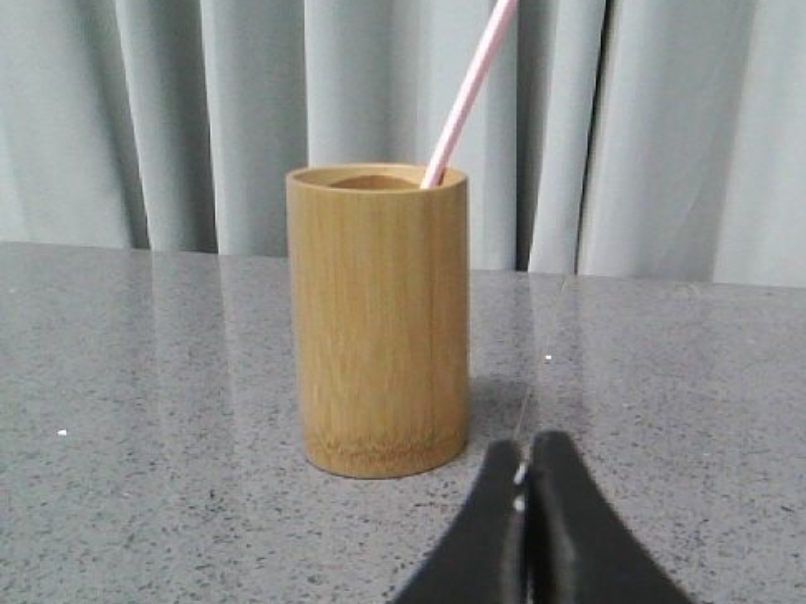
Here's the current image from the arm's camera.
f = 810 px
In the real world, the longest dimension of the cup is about fifteen centimetres.
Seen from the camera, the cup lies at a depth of thirty-three centimetres.
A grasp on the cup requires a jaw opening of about seven centimetres.
